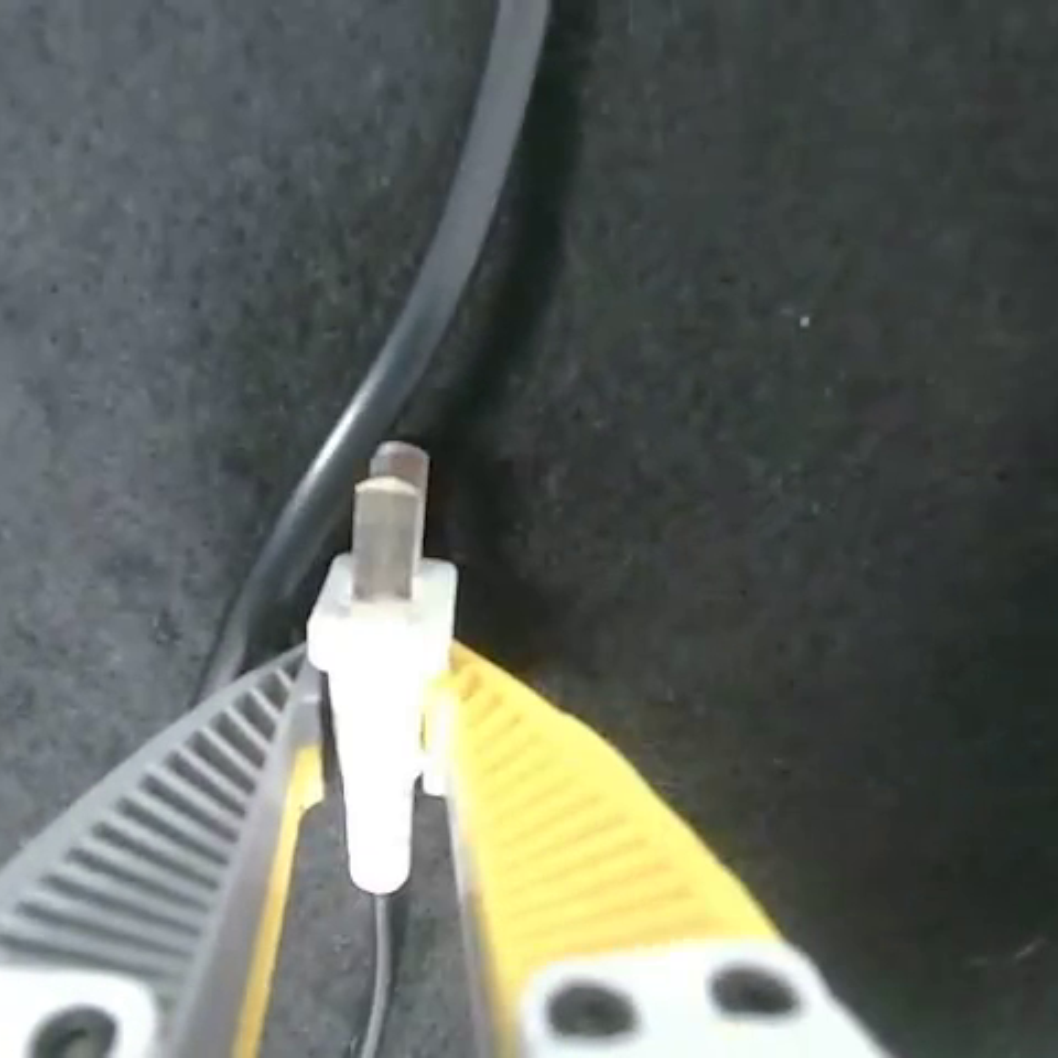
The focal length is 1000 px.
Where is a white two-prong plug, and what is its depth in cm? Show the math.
Location: (384, 607)
Edge pixels: (309, 654), (435, 677)
Size in the image = √((435 − 309)² + (677 − 654)²) = 128 px
True size ≈ 1.4 cm
Distance from the camera = focal length × true size ÷ size in the image = 1000 × 1.4 ÷ 128 = 10.9 cm
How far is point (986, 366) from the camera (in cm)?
11.5
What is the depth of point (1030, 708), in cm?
12.8
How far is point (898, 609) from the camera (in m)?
0.125
